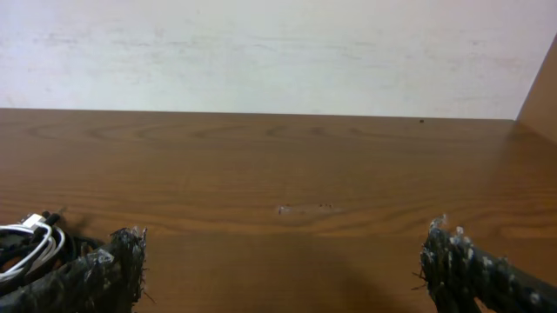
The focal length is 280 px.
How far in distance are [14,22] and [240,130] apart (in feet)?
1.522

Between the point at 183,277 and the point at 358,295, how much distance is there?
166 mm

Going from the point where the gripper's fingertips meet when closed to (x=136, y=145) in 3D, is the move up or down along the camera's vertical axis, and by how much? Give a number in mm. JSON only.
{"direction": "up", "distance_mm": 51}

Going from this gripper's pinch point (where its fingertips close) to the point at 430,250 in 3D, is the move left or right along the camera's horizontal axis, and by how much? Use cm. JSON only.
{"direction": "right", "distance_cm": 4.8}

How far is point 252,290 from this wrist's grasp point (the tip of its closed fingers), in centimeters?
19.1

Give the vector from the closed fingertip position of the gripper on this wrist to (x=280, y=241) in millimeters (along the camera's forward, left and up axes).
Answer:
(219, -6, -61)

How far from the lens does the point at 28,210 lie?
0.339 meters

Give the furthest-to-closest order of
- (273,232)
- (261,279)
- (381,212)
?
(381,212)
(273,232)
(261,279)

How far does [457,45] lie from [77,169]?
703mm

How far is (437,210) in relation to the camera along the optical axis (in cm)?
36.5

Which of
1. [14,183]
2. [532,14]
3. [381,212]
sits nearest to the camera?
[381,212]

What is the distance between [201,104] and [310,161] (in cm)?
28.6

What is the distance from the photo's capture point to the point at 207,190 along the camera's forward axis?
0.385 metres

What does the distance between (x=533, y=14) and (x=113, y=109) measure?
0.847 m

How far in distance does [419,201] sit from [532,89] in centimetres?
45.3

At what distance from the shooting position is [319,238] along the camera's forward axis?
0.319m

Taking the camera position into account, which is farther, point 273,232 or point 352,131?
point 352,131

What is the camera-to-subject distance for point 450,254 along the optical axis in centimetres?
7.6

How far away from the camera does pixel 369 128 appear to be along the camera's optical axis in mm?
573

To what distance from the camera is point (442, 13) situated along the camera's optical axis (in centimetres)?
51.8

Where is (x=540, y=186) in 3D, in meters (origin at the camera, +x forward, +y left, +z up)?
(0.419, -0.396, -0.047)

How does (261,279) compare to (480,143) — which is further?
(480,143)

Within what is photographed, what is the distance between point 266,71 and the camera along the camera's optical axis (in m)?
0.570

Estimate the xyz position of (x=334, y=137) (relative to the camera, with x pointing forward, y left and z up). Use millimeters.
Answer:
(534, -111, 33)

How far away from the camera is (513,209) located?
1.214ft

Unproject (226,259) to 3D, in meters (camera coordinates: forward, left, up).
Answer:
(0.291, 0.051, -0.108)

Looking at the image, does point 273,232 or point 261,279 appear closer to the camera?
point 261,279
